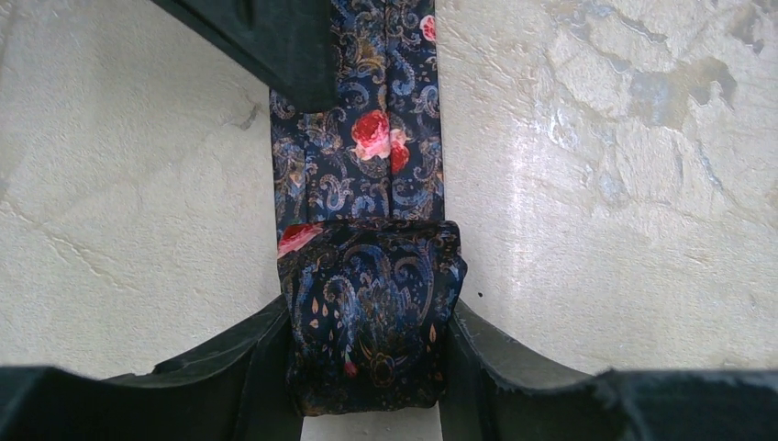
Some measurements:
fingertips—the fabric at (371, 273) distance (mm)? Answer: The fabric at (371, 273) is 40 millimeters away.
